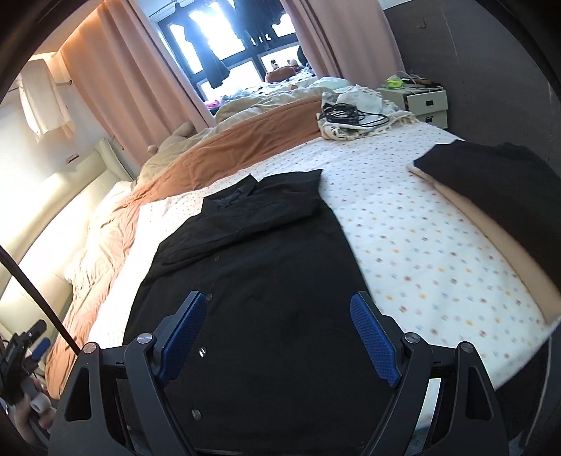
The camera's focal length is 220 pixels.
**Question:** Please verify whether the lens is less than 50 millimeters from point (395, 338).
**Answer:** No.

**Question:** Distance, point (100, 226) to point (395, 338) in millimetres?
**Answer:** It's about 1600 millimeters.

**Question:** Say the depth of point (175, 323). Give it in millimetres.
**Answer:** It's 84 millimeters away.

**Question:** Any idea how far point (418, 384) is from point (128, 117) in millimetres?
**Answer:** approx 2197 millimeters

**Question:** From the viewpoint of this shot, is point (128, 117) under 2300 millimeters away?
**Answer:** Yes.

